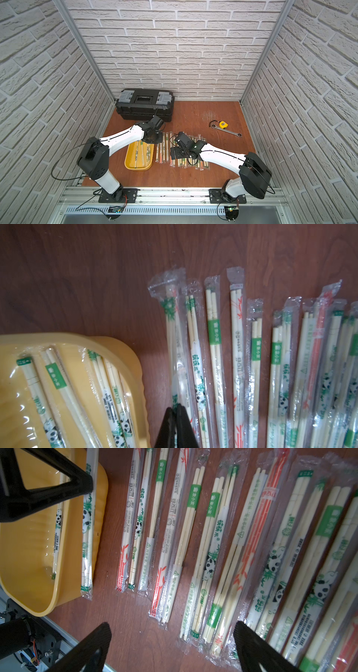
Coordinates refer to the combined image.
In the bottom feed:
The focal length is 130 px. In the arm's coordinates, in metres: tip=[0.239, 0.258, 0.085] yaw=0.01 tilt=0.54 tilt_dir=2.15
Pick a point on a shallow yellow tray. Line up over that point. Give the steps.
Shallow yellow tray: pixel (29, 564)
Going straight down, the gripper lands at: (191, 600)
Gap right in the image ≈ -0.317 m
Gap up in the image ≈ 0.034 m
Image right, in the arm's axes = (cos(yaw), sin(yaw)) = (cos(0.01), sin(0.01)) = (1.000, 0.010)
Image up, in the arm's axes = (-sin(yaw), cos(yaw)) = (-0.010, 1.000)
Move = gap right × image right + gap up × image up = -0.317 × (1.000, 0.010) + 0.034 × (-0.010, 1.000) = (-0.317, 0.031) m
New position = tip + move = (0.239, 0.258) + (-0.317, 0.031) = (-0.078, 0.289) m
Length of the move = √((-0.317)² + 0.031²) = 0.319 m
Lined up before the move (within 0.02 m)? 0.319 ≥ 0.02, so no
